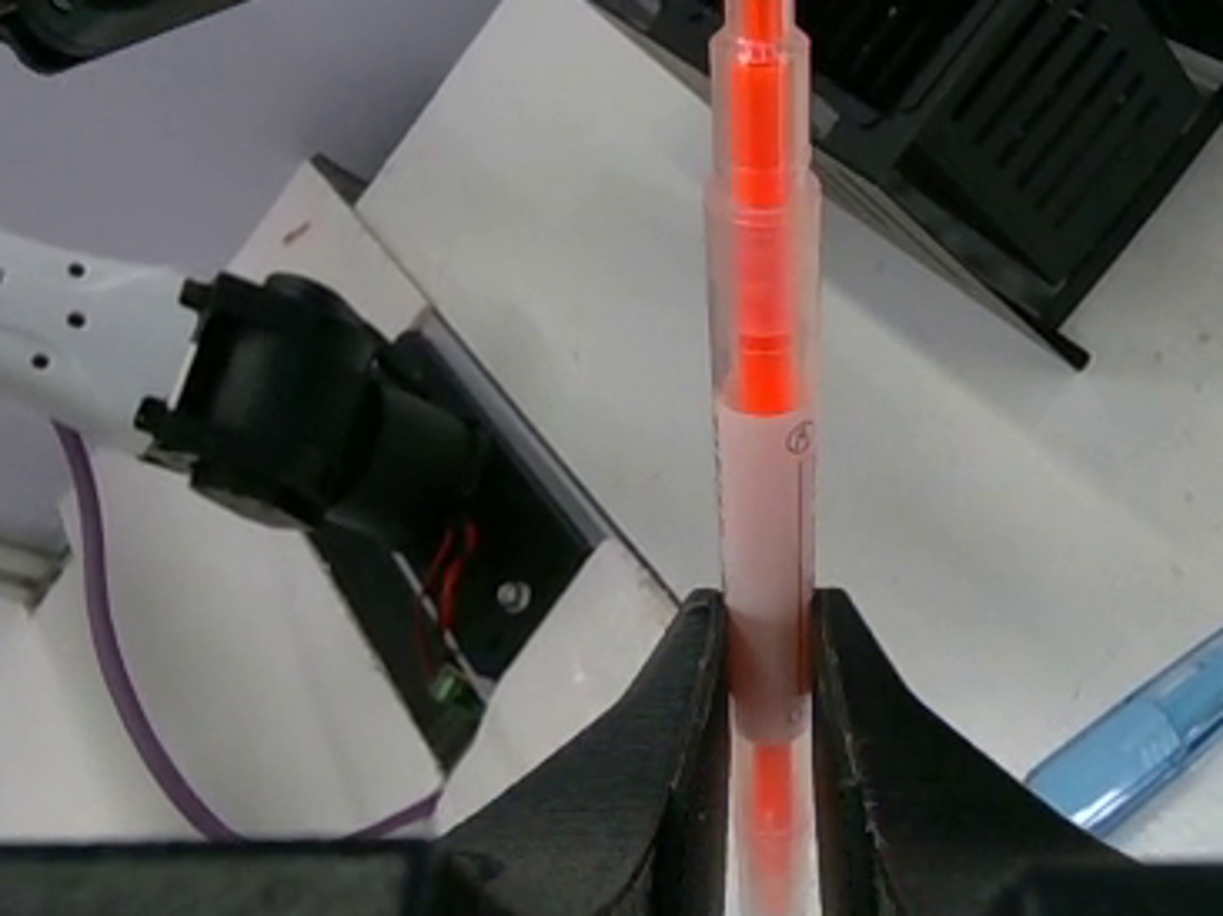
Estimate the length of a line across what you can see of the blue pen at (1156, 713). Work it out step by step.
Actual size ~ 2.4 cm
Endpoints: (1136, 689), (1193, 759)
Size in the image = sqrt((1193 - 1136)**2 + (759 - 689)**2) = 90 px
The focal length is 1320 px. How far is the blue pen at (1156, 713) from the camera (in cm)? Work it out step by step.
Distance = focal length * actual size / size in the image = 1320 * 2.4 / 90 = 35.2 cm
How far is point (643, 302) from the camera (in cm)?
57.7
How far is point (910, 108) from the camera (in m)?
0.34
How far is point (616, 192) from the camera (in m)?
0.62
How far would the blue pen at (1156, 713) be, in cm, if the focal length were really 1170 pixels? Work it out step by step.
Distance = focal length * actual size / size in the image = 1170 * 2.4 / 90 = 31.2 cm
